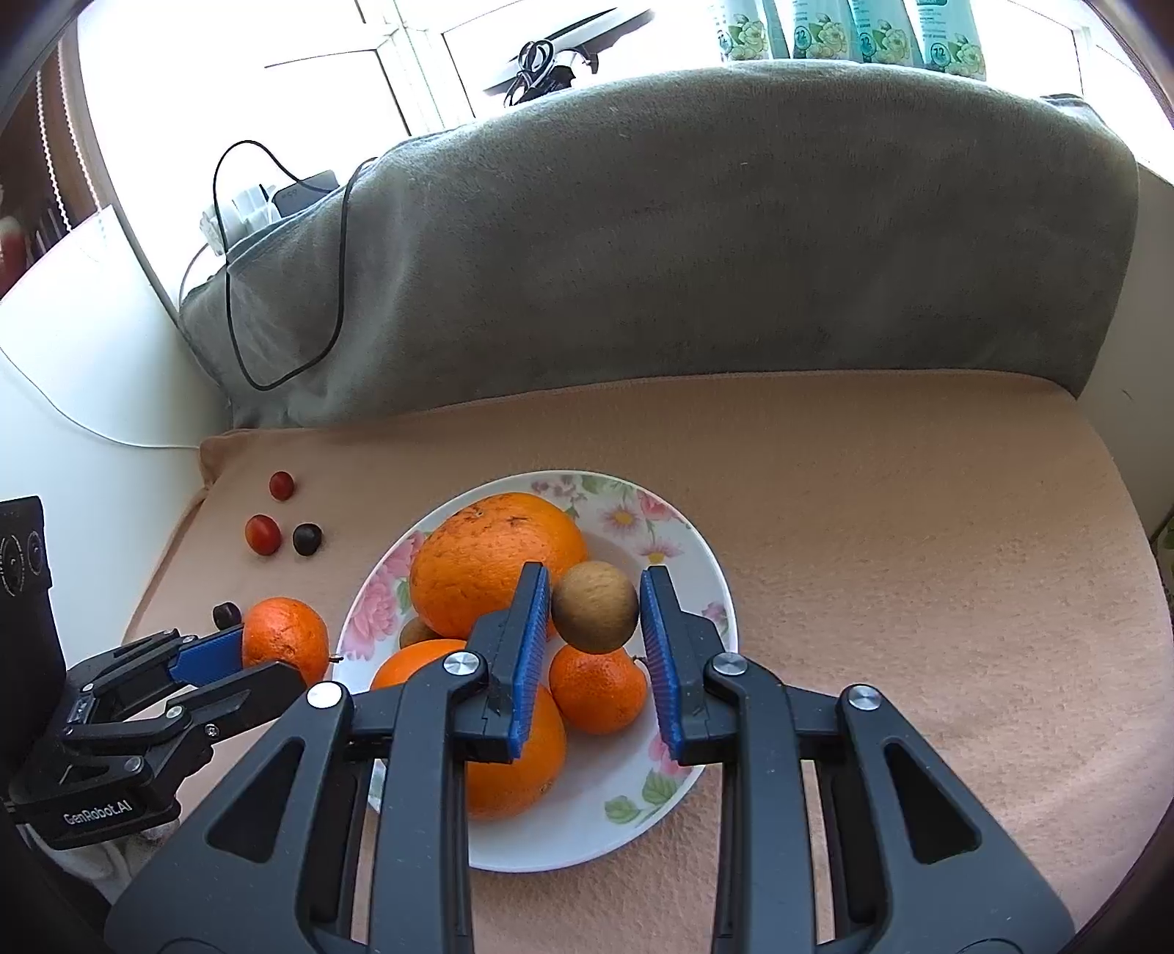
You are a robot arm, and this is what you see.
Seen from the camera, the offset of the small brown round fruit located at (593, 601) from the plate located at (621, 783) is 0.4 in left, 2.9 in up and 0.5 in back.
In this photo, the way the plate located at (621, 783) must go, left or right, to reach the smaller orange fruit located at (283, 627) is left.
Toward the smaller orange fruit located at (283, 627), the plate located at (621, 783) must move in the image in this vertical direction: up.
